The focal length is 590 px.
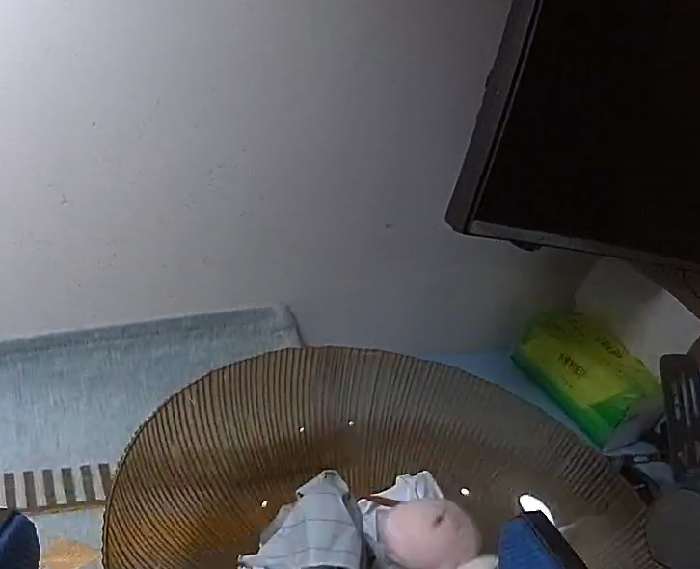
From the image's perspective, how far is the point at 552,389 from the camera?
1.669 feet

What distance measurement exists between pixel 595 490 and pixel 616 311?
0.857ft

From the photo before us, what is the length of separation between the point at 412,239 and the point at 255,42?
7.51 inches

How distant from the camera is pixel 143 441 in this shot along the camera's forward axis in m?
0.225

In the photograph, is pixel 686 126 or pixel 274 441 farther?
pixel 686 126

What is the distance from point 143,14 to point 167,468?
0.223m

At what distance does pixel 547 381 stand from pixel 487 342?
0.068 m

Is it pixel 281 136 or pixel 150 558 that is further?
pixel 281 136

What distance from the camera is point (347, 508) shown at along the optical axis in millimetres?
232

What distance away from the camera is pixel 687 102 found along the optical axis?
34.5 cm

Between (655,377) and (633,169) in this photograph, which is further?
(655,377)

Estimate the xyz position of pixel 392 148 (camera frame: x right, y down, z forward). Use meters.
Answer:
(0.030, -0.092, 0.392)

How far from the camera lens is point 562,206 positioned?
12.91 inches

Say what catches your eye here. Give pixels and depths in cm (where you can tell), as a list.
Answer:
- dark monitor (685,13): 30.3 cm
- amber ribbed glass bowl (230,437)
- green tissue pack (582,374): 48.7 cm

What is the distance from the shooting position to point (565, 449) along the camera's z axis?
1.031ft

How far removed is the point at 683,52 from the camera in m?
0.318

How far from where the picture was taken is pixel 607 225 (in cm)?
36.0

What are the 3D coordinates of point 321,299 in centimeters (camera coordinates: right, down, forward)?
(-2.0, 1.1, 42.3)
